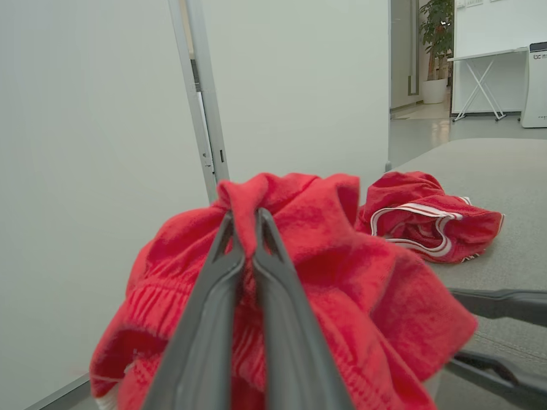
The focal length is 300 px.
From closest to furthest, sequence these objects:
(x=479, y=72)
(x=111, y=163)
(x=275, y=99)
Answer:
(x=111, y=163)
(x=275, y=99)
(x=479, y=72)

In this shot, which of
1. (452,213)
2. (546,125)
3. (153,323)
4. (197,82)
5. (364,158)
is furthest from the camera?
(546,125)

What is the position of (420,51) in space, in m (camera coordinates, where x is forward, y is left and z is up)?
(4.431, -2.077, 2.171)

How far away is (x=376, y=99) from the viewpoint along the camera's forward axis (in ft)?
4.404

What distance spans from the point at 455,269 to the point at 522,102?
3.646m

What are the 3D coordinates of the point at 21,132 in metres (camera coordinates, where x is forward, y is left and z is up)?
(0.497, 0.464, 0.134)

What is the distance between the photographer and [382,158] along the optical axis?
4.792 ft

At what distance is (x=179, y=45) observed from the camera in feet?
2.259

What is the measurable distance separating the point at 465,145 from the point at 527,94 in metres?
2.544

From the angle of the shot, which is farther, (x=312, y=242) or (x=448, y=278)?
(x=448, y=278)

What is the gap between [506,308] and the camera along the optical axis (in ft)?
0.558

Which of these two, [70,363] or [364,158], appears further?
[364,158]

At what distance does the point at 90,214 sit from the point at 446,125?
12.494ft

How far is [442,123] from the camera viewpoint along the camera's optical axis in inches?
143.82

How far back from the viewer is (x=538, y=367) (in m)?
0.332

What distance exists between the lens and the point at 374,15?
1238 mm

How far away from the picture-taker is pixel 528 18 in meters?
2.808

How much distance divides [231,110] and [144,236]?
16.24 inches

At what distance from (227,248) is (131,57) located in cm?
68.6

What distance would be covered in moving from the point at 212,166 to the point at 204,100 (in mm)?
172

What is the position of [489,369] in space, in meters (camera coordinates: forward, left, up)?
(0.137, -0.093, -0.071)

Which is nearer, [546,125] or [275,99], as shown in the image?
[275,99]

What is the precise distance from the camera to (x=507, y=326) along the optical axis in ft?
1.220
